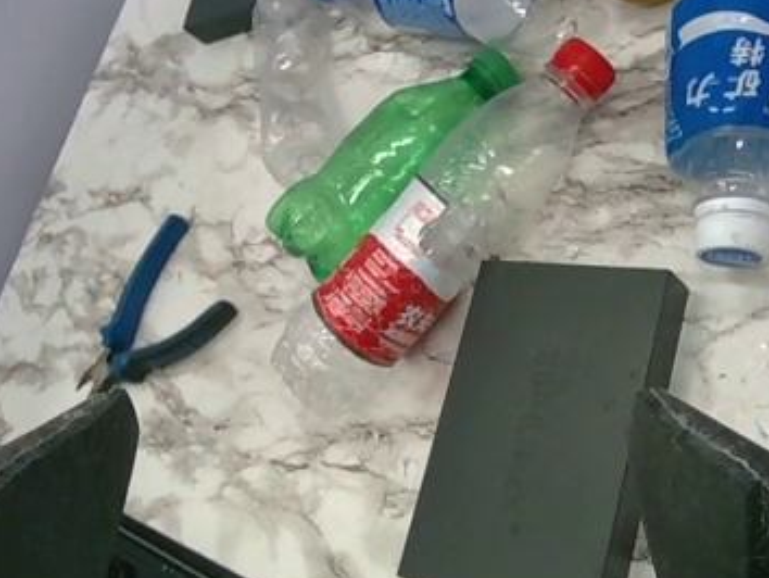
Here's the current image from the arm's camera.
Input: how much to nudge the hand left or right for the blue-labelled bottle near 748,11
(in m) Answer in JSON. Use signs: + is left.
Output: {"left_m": -0.144}
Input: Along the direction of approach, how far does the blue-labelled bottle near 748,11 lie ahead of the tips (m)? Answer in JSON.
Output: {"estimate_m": 0.230}
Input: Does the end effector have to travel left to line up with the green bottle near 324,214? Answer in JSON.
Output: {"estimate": true}
